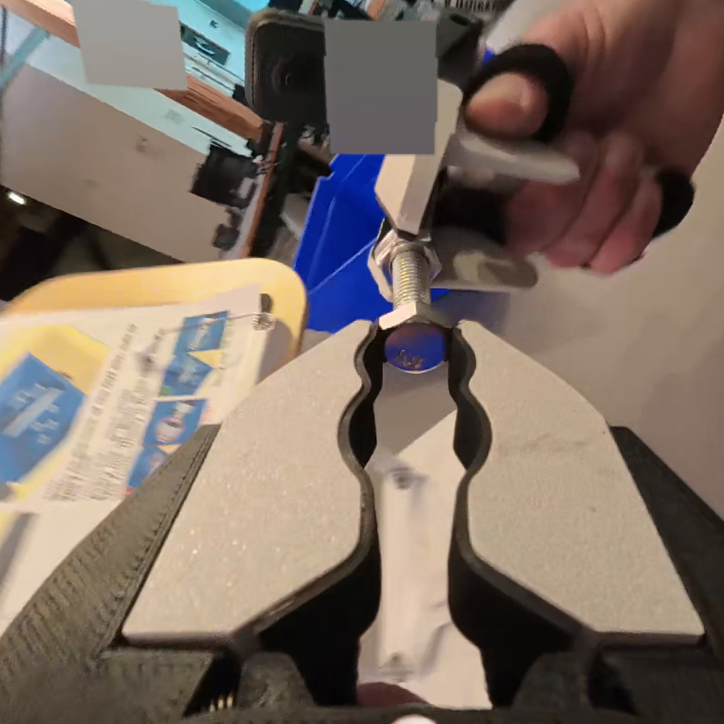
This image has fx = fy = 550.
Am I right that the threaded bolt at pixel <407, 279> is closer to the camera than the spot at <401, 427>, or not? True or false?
true
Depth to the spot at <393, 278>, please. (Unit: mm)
145 mm
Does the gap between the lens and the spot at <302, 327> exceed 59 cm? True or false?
false
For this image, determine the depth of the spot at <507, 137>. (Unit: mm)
171 mm
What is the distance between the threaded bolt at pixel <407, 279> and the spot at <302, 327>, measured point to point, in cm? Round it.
22 cm
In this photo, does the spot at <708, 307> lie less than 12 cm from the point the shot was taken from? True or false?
false
